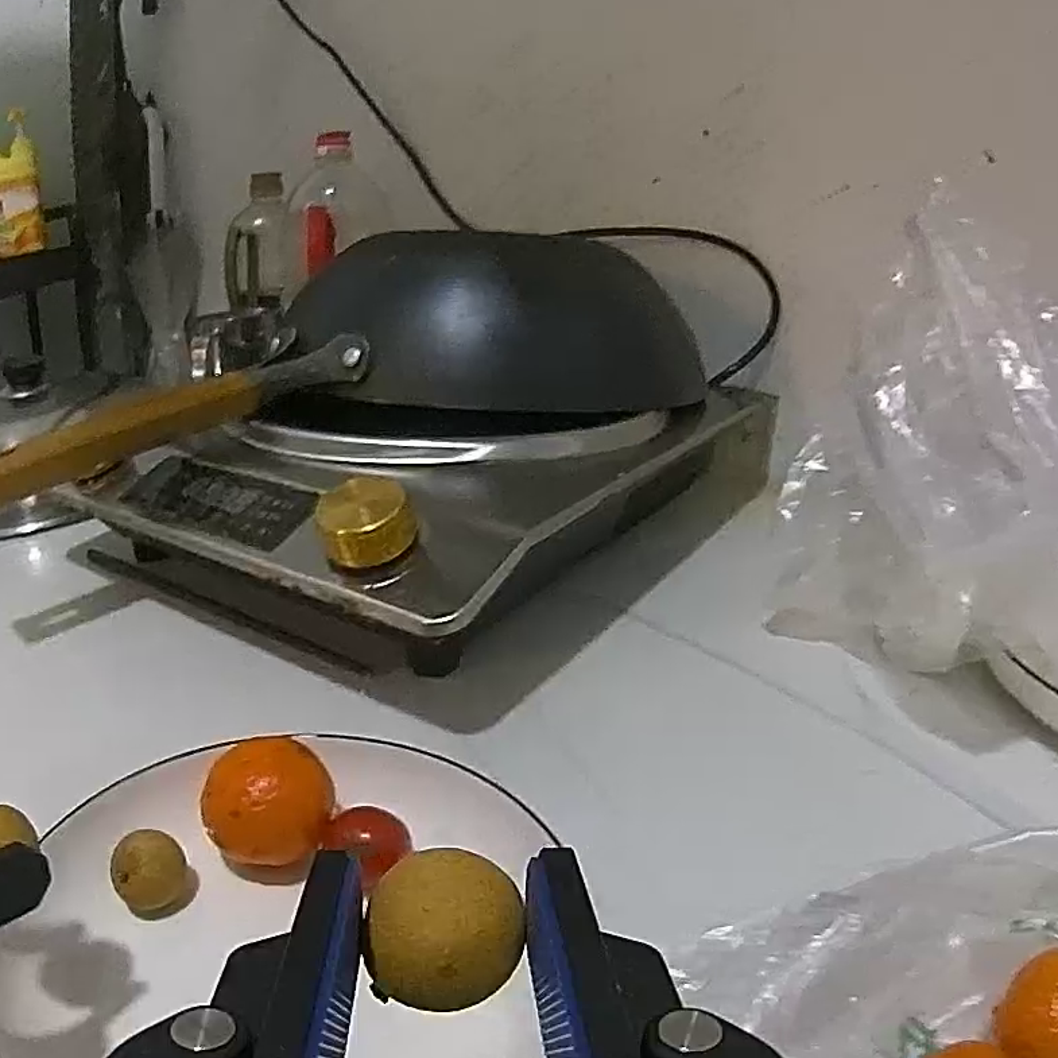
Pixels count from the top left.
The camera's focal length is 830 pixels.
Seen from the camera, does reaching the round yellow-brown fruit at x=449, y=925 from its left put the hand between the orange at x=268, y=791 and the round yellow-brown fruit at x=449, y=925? Yes
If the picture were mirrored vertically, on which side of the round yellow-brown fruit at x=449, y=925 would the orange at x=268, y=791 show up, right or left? Left
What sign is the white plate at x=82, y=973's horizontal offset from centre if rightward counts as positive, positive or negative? Negative
